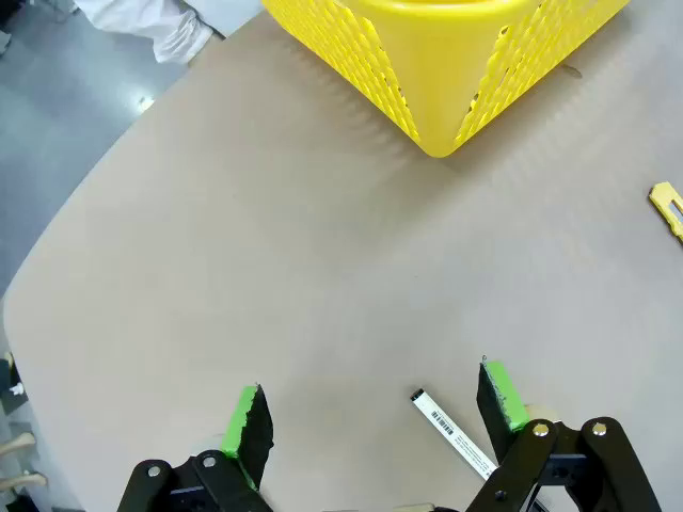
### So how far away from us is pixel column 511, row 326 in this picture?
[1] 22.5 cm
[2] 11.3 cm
1

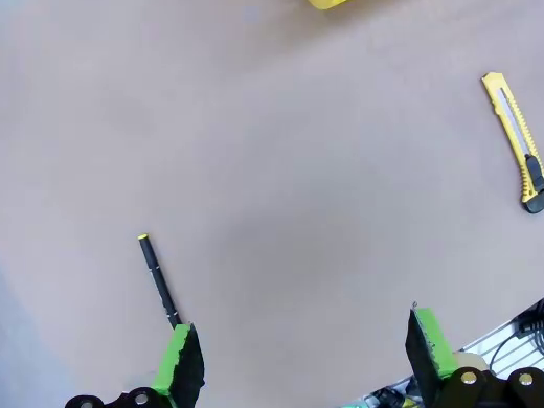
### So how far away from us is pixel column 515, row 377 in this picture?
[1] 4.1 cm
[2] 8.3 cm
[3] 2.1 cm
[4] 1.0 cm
2

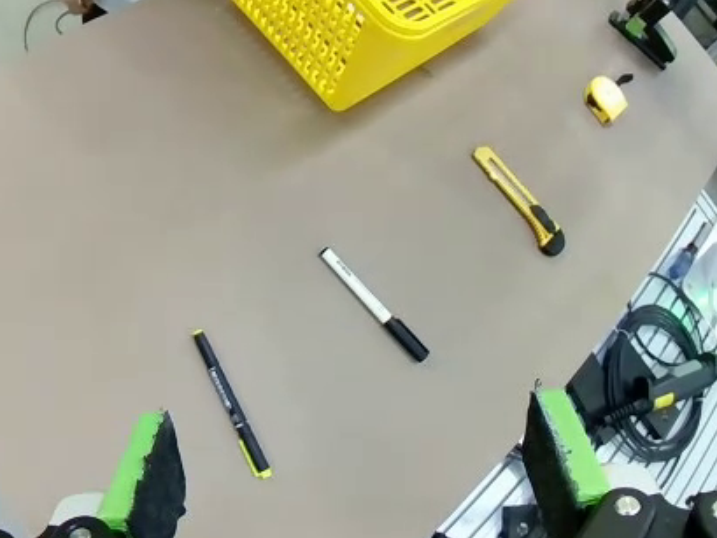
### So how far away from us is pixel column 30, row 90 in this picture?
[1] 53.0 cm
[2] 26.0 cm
1

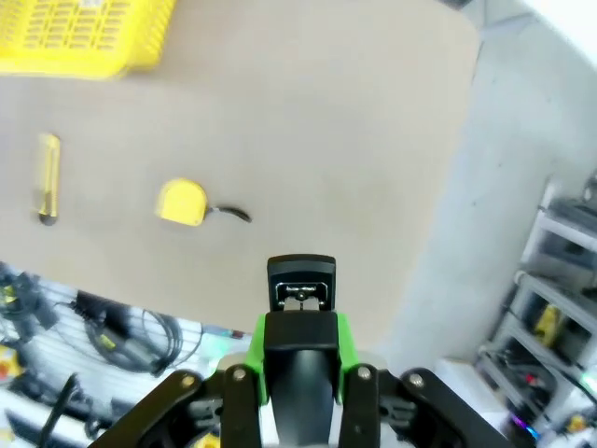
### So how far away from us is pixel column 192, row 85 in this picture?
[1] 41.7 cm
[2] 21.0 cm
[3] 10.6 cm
1

